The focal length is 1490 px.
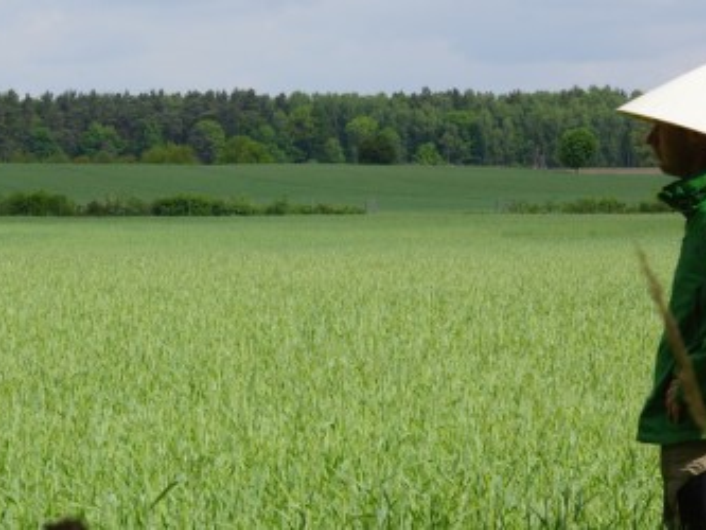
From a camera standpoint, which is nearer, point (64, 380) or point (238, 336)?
point (64, 380)

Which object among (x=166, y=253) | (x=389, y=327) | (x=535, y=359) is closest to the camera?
(x=535, y=359)

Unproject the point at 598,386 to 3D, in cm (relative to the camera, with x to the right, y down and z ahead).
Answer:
(183, 91, 1125)

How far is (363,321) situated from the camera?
16.4 m

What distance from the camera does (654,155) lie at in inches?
170

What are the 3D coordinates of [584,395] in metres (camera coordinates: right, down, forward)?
(1.64, 0.93, 10.72)

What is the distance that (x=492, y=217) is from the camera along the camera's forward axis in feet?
250

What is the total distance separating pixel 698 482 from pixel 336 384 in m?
6.78

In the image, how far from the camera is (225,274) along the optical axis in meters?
26.6

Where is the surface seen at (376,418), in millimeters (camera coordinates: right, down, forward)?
(143, 948, 9212)

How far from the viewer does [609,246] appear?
4225 centimetres

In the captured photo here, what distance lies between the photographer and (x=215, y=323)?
16.2 meters

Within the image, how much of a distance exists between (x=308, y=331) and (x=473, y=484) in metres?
8.43

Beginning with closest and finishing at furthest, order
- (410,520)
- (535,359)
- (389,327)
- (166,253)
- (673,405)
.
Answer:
(673,405)
(410,520)
(535,359)
(389,327)
(166,253)

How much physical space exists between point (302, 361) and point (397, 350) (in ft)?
4.41

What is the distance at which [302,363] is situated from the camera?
40.3ft

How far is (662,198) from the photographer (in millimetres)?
4401

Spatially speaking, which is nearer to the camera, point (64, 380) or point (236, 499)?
point (236, 499)

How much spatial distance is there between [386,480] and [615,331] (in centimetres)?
940

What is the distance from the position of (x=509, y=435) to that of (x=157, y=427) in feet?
6.63

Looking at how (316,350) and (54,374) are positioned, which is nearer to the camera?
(54,374)

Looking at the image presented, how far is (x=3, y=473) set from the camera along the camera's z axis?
727cm

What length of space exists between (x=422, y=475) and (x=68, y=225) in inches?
2209
